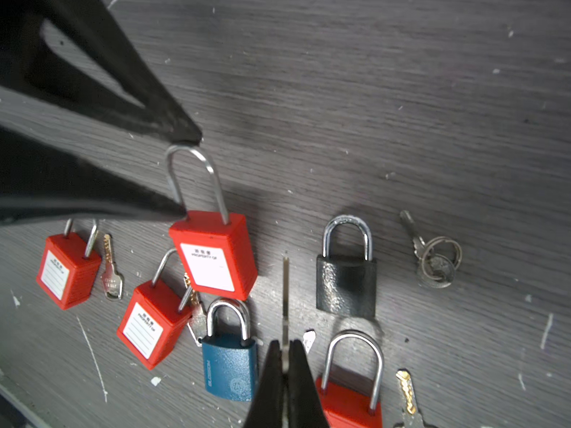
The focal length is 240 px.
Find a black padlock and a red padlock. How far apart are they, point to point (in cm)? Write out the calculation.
Black padlock: at (345, 289), depth ≈ 12.8 cm
Red padlock: at (69, 265), depth ≈ 18.8 cm
Offset in the image plane ≈ 19.8 cm
Depth offset = 18.8 - 12.8 = 6.0 cm
Distance = √(offset in the image plane² + depth offset²) = √(19.8² + 6.0²) = 20.7 cm
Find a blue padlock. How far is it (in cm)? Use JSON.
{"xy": [229, 351], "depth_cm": 15.5}
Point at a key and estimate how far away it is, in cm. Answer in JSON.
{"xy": [113, 280], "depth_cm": 20.2}
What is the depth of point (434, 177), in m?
0.120
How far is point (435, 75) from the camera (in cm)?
11.5
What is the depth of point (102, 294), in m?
0.211
